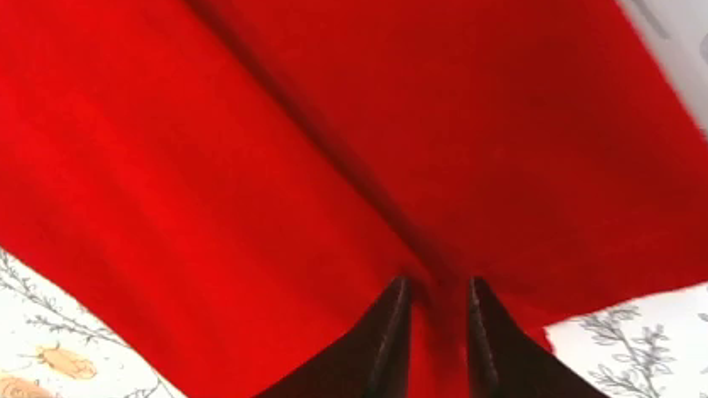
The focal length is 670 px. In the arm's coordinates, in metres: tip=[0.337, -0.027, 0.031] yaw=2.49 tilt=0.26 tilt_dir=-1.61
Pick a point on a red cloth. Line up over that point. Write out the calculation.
Red cloth: pixel (324, 46)
Where the gripper would land: (446, 247)
Gap right in the picture ≈ -0.025 m
Gap up in the picture ≈ 0.050 m
Picture right, in the arm's axes = (cos(yaw), sin(yaw)) = (cos(2.49), sin(2.49)) = (-0.795, 0.606)
Picture up, in the arm's axes = (-sin(yaw), cos(yaw)) = (-0.606, -0.795)
Move = gap right × picture right + gap up × picture up = -0.025 × (-0.795, 0.606) + 0.050 × (-0.606, -0.795) = (-0.010, -0.055) m
New position = tip + move = (0.337, -0.027) + (-0.010, -0.055) = (0.327, -0.082) m
Length of the move = √((-0.010)² + (-0.055)²) = 0.056 m
Lined up before moving (within 0.02 m)? 0.056 ≥ 0.02, so no
